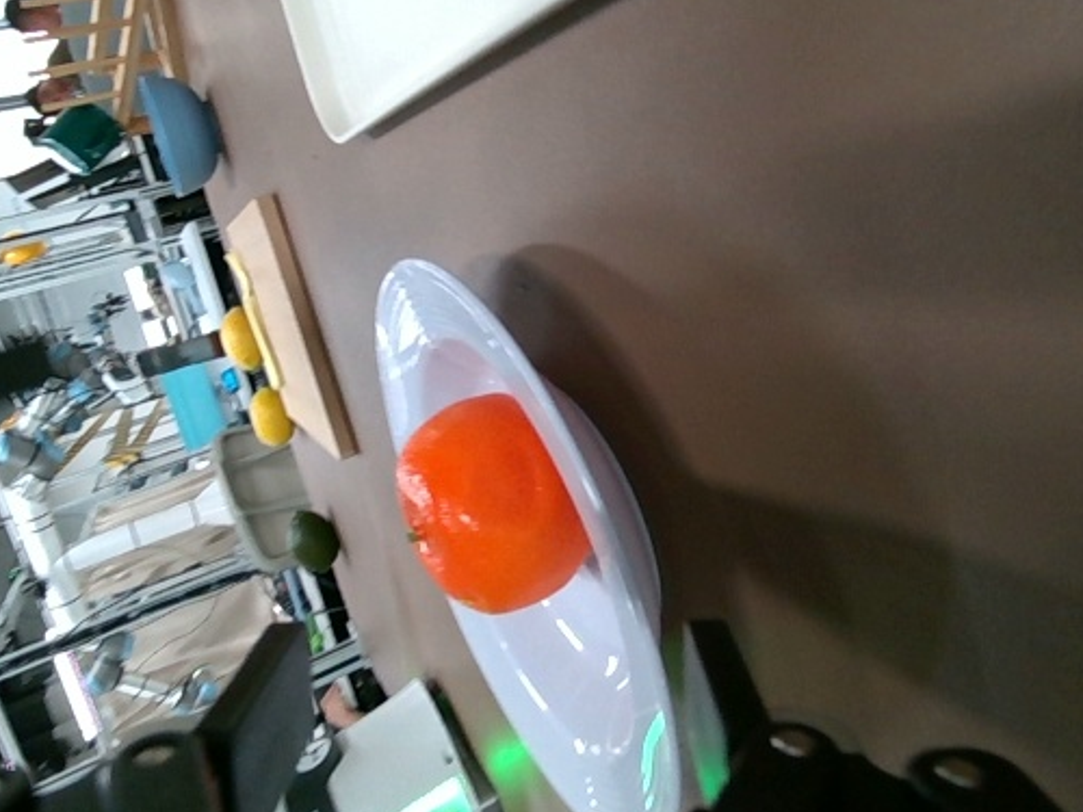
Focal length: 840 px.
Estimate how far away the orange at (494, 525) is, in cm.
28.1
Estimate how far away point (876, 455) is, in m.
0.17
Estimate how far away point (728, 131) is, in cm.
17.7
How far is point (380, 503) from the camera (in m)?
0.72
